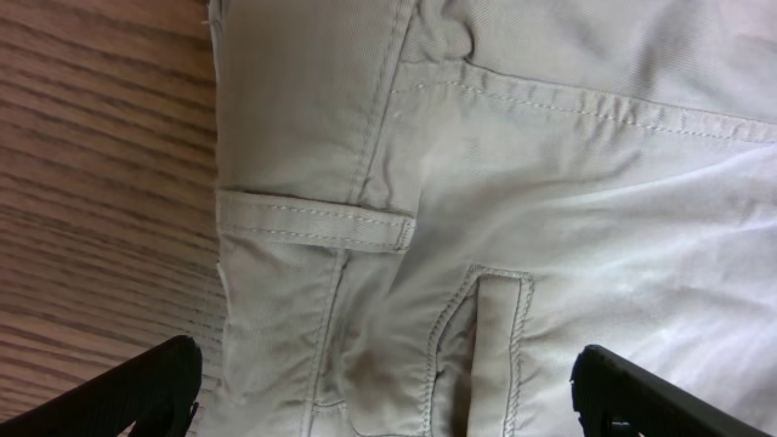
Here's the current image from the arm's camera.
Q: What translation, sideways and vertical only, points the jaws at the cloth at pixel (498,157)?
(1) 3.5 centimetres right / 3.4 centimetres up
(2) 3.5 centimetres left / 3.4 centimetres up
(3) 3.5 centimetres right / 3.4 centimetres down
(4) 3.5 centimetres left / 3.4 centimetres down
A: 1
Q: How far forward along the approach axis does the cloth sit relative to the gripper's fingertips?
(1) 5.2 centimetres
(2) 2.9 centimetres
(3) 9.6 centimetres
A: 1
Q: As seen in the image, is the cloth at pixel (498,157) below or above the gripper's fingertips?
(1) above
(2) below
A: 1
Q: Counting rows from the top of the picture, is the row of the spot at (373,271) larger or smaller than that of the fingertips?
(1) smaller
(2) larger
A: 1
